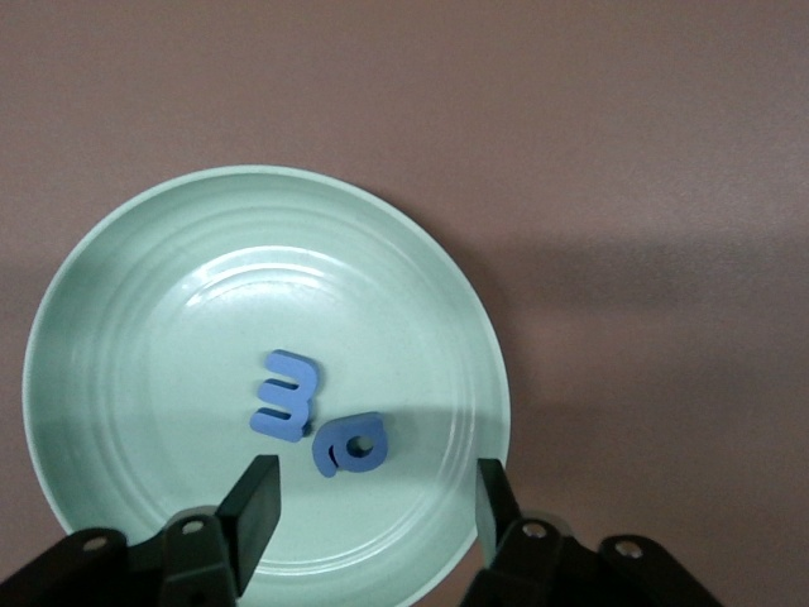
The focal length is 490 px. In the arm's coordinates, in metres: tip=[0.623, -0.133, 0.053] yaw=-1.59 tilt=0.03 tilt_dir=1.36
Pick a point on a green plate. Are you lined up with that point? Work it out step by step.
Green plate: at (231, 264)
Where the gripper would land: (388, 443)
Gap right in the picture ≈ -0.068 m
Gap up in the picture ≈ 0.079 m
Picture right, in the arm's axes = (cos(yaw), sin(yaw)) = (cos(-1.59), sin(-1.59)) = (-0.019, -1.000)
Picture up, in the arm's axes = (-sin(yaw), cos(yaw)) = (1.000, -0.019)
Move = gap right × picture right + gap up × picture up = -0.068 × (-0.019, -1.000) + 0.079 × (1.000, -0.019) = (0.080, 0.066) m
Target = tip + move = (0.623, -0.133) + (0.080, 0.066) = (0.703, -0.067) m
Distance to move = √(0.080² + 0.066²) = 0.104 m
Lined up (within 0.02 m)? 0.104 ≥ 0.02, so no
